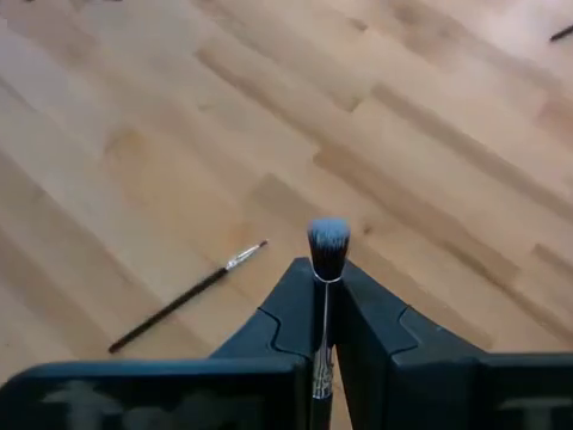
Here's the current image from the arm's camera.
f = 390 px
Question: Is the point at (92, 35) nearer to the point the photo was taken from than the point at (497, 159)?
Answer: no

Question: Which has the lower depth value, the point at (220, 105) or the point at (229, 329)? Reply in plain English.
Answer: The point at (229, 329) is the nearer one.

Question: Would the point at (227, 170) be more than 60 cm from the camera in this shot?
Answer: no

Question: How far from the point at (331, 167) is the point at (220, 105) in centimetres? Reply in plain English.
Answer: They're about 11.6 cm apart.

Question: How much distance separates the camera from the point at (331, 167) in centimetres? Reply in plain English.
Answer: The depth is 32.8 cm.

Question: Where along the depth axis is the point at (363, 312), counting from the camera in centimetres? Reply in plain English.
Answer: Estimated at 7.5 cm.

